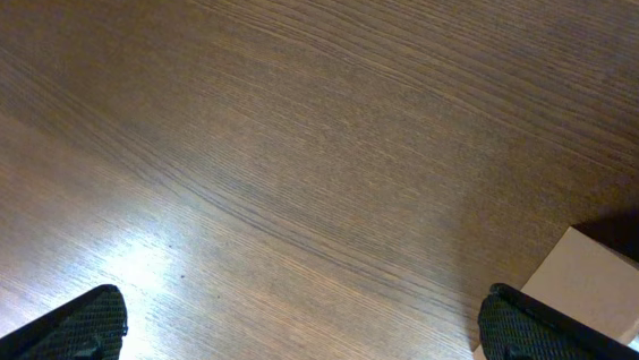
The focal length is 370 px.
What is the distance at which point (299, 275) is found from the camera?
339 mm

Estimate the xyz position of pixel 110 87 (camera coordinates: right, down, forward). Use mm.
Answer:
(-202, -89, 346)

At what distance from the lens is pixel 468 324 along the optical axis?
31.4cm

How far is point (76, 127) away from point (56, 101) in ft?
0.113

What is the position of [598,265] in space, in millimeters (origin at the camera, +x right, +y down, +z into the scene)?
(176, 54, 235)

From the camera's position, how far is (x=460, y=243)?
0.996 feet

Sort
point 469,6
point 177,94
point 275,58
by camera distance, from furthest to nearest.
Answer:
point 177,94 > point 275,58 > point 469,6

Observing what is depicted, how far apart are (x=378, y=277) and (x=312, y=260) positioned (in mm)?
60

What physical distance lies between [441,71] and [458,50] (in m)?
0.019

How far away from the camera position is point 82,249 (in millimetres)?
387

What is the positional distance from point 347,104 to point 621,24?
0.647 feet

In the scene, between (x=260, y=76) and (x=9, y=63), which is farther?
(x=9, y=63)

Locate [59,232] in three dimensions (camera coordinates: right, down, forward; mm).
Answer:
(-282, 57, 389)

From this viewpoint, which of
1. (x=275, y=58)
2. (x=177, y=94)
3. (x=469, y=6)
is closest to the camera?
(x=469, y=6)

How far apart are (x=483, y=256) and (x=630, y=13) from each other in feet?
0.655

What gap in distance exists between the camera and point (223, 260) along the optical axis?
352 mm

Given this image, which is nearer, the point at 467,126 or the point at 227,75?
the point at 467,126

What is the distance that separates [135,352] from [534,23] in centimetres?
48.4

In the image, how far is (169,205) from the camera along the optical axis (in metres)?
0.354

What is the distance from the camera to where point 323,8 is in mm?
293

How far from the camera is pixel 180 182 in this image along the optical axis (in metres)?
0.347

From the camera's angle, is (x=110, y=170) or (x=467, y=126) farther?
(x=110, y=170)

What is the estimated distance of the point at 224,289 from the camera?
0.358 meters
